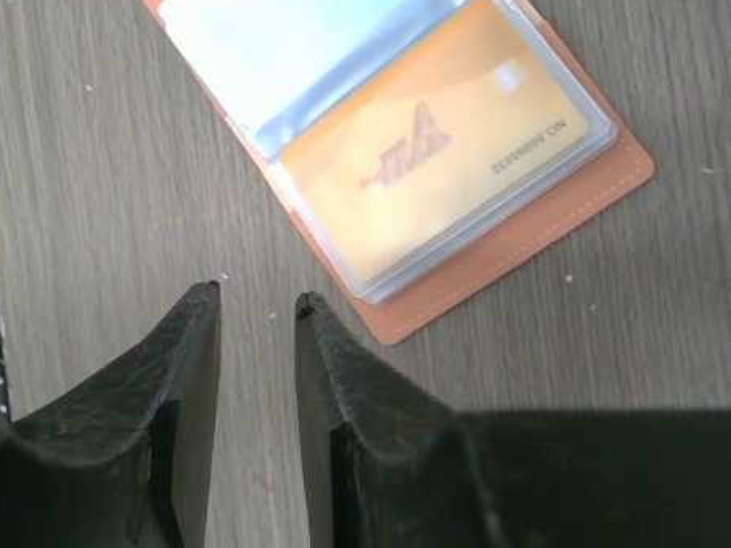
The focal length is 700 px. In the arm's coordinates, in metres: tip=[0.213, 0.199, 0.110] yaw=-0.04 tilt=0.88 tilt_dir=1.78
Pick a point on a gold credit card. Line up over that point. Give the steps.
Gold credit card: at (463, 118)
Spot straight below the gripper: (334, 268)
Error right in the image ≈ 0.042 m
Error up in the image ≈ 0.049 m
Image right, in the arm's axes = (cos(yaw), sin(yaw)) = (cos(-0.04), sin(-0.04)) = (0.999, -0.040)
Image up, in the arm's axes = (-sin(yaw), cos(yaw)) = (0.040, 0.999)
Move = error right · image right + error up · image up = 0.042 · (0.999, -0.040) + 0.049 · (0.040, 0.999) = (0.044, 0.047) m
Target = tip + move = (0.213, 0.199) + (0.044, 0.047) = (0.257, 0.246) m
Length of the move = √(0.044² + 0.047²) = 0.064 m
Already lined up (within 0.02 m)? 0.064 ≥ 0.02, so no
